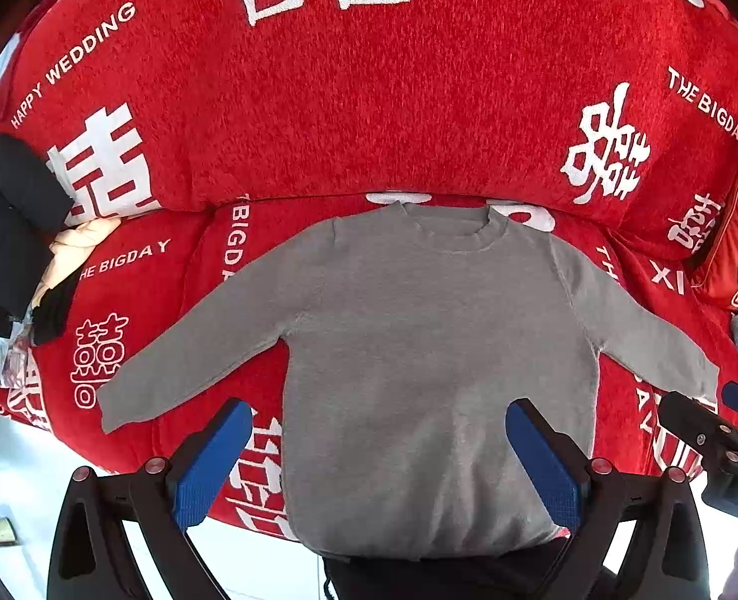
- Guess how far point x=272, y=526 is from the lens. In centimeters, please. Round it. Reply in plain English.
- Point x=272, y=526 has a depth from the camera of 32 cm.
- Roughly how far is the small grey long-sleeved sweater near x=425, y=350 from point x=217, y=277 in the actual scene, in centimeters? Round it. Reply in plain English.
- In the real scene, the small grey long-sleeved sweater near x=425, y=350 and point x=217, y=277 are separated by 33 cm, point to point.
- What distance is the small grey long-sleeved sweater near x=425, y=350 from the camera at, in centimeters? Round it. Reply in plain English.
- The distance from the camera to the small grey long-sleeved sweater near x=425, y=350 is 36 cm.
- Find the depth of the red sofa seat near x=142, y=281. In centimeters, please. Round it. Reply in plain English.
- The red sofa seat near x=142, y=281 sits 45 cm from the camera.
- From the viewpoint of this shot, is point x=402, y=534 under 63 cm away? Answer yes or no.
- yes
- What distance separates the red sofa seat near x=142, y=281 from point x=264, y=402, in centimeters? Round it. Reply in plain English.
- In the real scene, the red sofa seat near x=142, y=281 and point x=264, y=402 are separated by 34 cm, point to point.
